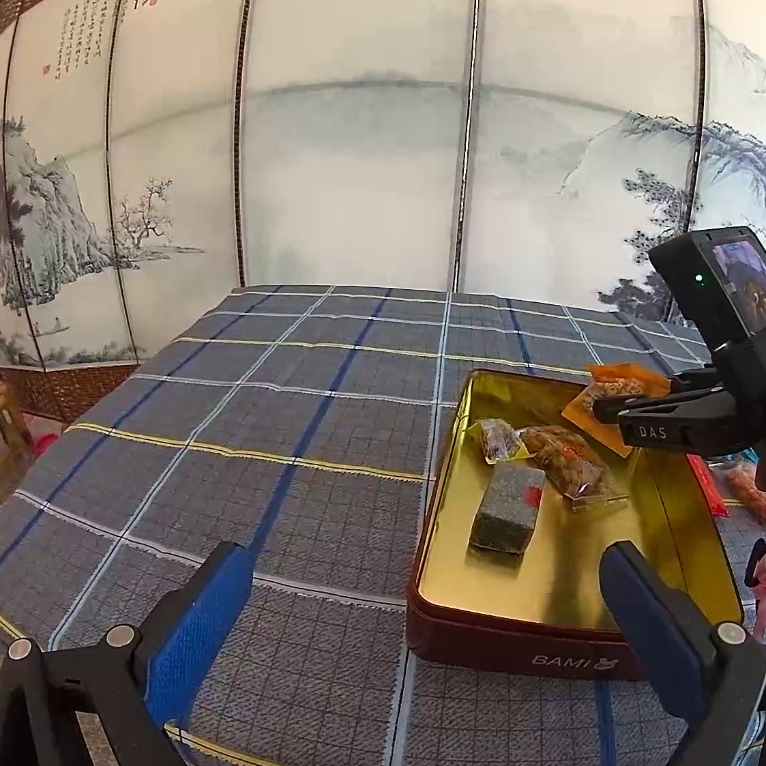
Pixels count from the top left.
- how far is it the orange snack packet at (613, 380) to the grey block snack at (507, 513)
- 12.5 cm
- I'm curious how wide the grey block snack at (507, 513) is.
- 3.6 cm
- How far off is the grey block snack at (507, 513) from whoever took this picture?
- 24.6 cm
